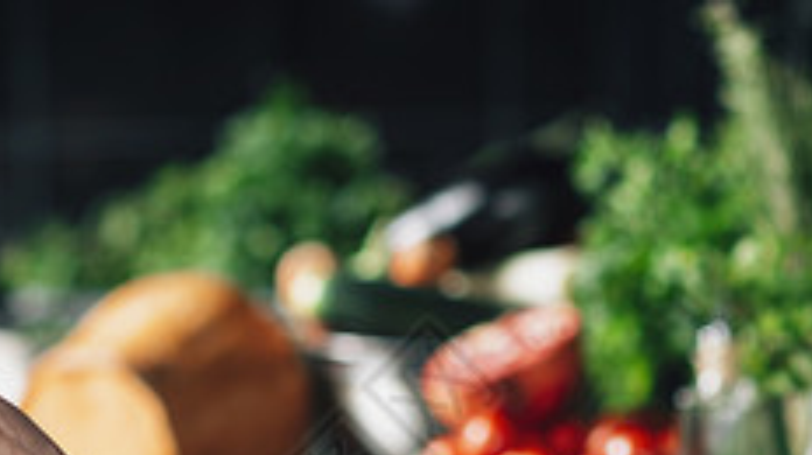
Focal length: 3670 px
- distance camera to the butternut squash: 2.4 m
